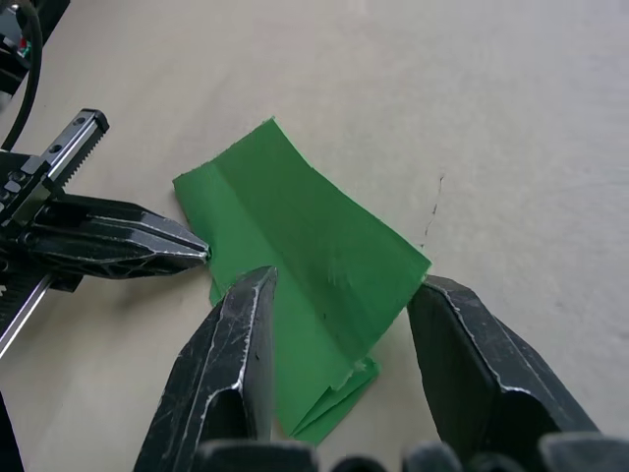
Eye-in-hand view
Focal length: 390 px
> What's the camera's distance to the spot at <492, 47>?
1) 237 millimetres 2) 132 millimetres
2
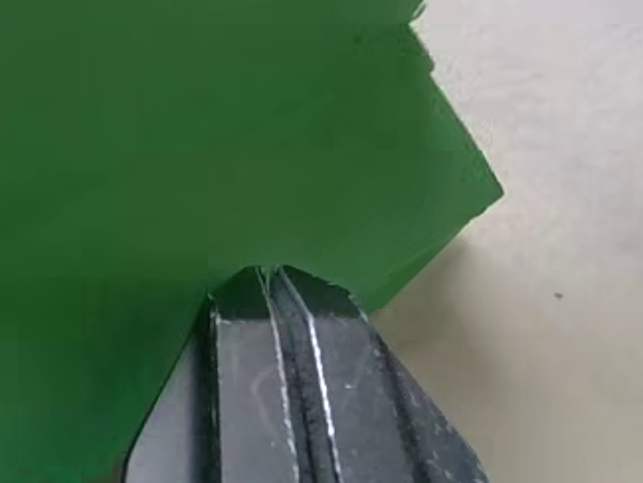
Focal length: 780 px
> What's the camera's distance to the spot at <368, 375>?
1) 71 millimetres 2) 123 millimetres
1
